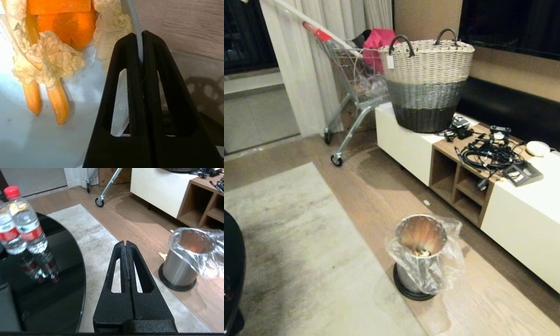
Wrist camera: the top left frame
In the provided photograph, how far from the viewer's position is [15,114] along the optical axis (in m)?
0.17

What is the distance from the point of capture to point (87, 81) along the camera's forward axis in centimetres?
16.7

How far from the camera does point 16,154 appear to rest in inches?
6.13

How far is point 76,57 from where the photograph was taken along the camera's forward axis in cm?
15.3

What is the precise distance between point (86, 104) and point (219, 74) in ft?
1.95

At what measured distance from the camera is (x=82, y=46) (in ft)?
0.51

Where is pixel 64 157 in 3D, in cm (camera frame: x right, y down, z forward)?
(-2.4, 3.6, 15.1)

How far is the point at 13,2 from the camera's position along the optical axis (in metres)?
0.14

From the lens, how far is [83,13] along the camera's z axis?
144mm

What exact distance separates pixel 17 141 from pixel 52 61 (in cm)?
4.7

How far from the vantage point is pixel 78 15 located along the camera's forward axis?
0.14 metres

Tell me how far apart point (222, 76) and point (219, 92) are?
3.8 centimetres

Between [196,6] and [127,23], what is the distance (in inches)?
22.58

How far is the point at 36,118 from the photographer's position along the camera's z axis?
6.77 inches

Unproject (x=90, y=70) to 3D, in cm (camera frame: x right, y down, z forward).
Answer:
(-1.2, -0.8, 16.4)

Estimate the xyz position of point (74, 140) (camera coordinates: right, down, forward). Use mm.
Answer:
(-20, 29, 159)
